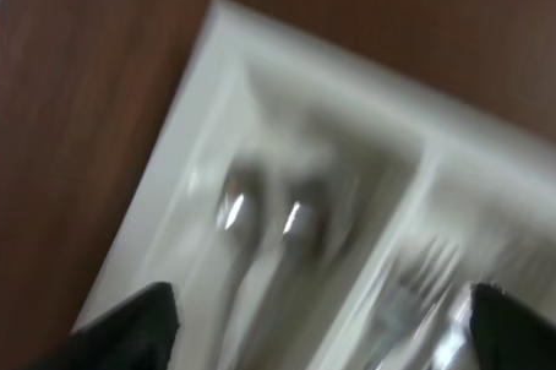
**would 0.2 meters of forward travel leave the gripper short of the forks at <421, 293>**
no

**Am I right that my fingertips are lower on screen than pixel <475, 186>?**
yes

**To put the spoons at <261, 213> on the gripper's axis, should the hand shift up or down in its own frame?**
down

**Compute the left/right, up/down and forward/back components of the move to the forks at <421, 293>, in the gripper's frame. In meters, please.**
0.057 right / 0.089 down / 0.097 forward

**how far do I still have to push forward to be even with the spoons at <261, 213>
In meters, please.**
0.127

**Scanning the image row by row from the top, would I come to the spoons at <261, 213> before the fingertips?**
yes

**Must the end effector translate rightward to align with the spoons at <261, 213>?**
no

